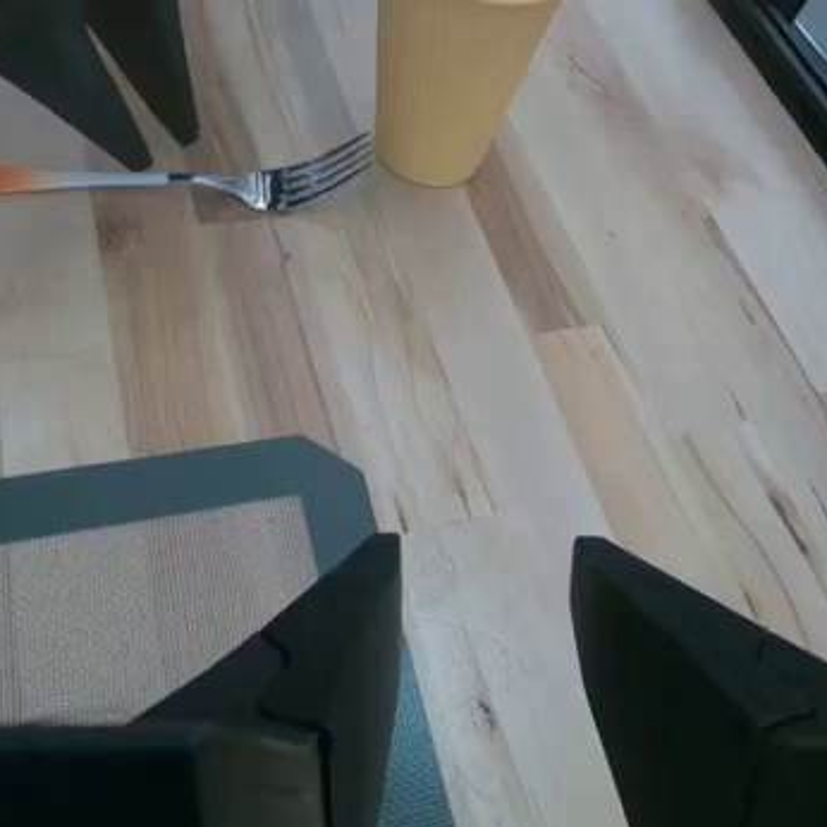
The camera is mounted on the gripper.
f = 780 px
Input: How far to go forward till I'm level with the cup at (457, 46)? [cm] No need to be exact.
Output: 25cm
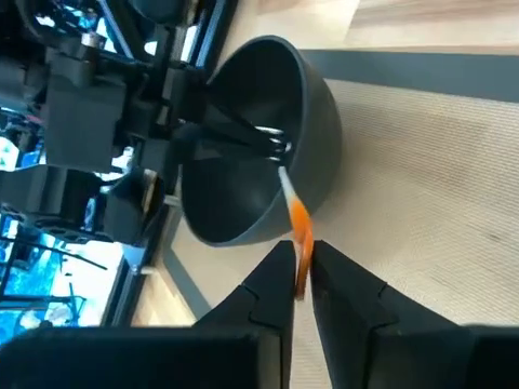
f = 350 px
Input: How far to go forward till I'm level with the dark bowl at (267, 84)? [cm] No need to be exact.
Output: 20cm
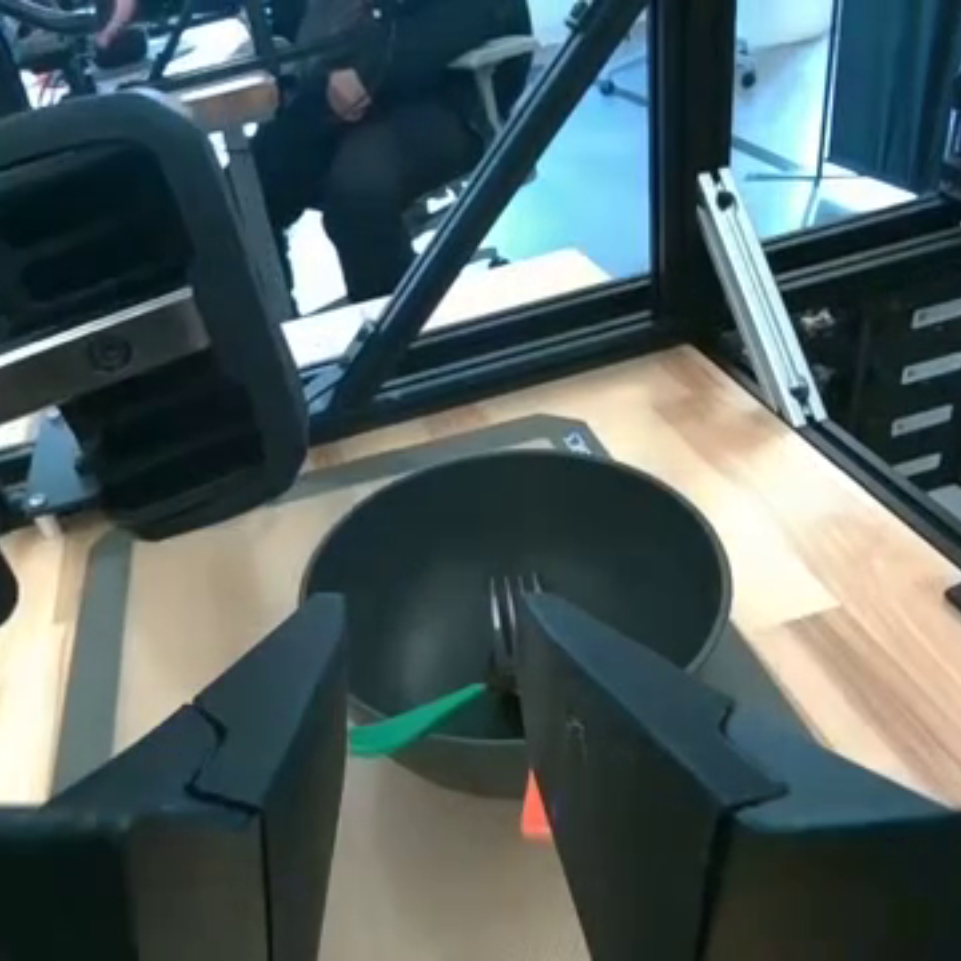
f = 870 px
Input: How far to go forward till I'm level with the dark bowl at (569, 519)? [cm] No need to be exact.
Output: 24cm
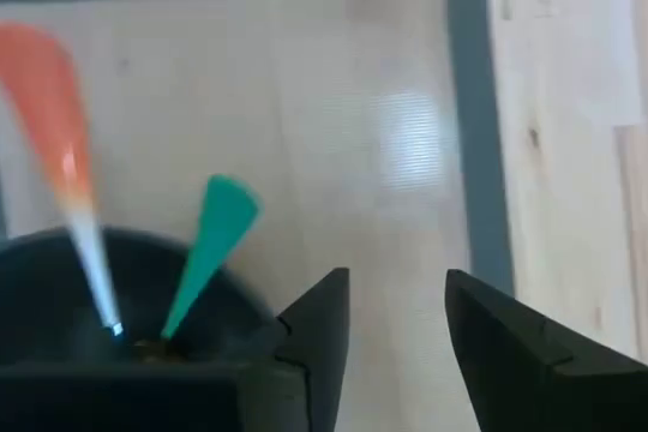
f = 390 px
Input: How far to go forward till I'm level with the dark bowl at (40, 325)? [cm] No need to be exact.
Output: 6cm
